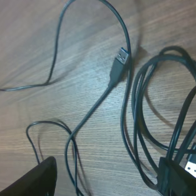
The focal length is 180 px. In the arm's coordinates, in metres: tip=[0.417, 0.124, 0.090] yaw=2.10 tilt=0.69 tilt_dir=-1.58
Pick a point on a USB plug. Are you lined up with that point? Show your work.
USB plug: at (194, 166)
Going straight down, the gripper lands at: (169, 127)
Offset right in the picture ≈ 0.025 m
Offset up in the picture ≈ -0.030 m
Picture right, in the arm's axes = (cos(yaw), sin(yaw)) = (cos(2.10), sin(2.10)) = (-0.505, 0.863)
Picture up, in the arm's axes = (-sin(yaw), cos(yaw)) = (-0.863, -0.505)
Move = offset right × picture right + offset up × picture up = 0.025 × (-0.505, 0.863) + (-0.030) × (-0.863, -0.505) = (0.013, 0.037) m
New position = tip + move = (0.417, 0.124) + (0.013, 0.037) = (0.430, 0.161) m
Length of the move = √(0.013² + 0.037²) = 0.039 m
Lined up (within 0.02 m)? 0.039 ≥ 0.02, so no
